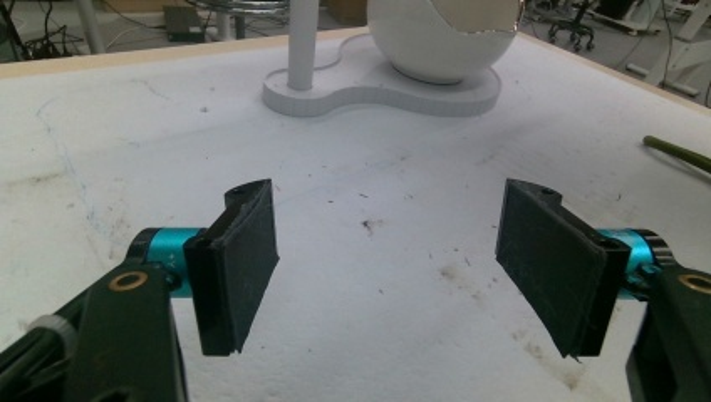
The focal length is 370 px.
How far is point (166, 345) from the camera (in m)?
0.05
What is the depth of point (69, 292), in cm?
15.0
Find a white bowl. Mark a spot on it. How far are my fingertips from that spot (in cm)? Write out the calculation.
Where the fingertips would meet: at (386, 225), depth ~ 11.4 cm
White bowl: at (443, 37), depth ~ 28.7 cm
Forward = object depth - fingertip depth = 28.7 - 11.4 = 17.3 cm
Right of the fingertips ~ 6.0 cm
Down from the fingertips ~ -13.7 cm
Straight-line distance = sqrt(forward**2 + right**2 + down**2) = sqrt(17.3**2 + 6.0**2 + (-13.7)**2) = 22.9 cm
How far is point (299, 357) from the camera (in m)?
0.14
